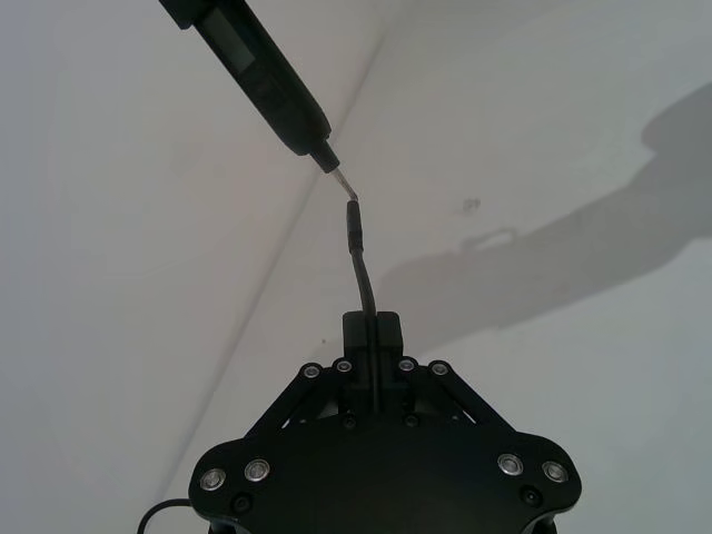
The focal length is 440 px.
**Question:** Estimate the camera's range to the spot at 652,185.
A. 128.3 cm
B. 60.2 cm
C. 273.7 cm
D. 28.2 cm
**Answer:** D

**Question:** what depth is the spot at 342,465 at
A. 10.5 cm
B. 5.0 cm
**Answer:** A

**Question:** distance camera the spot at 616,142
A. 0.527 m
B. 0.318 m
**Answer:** B

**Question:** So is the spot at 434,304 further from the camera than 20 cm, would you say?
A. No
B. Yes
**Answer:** B

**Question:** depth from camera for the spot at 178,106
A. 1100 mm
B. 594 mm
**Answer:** B

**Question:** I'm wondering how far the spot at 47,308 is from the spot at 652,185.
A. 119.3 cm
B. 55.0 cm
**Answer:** B

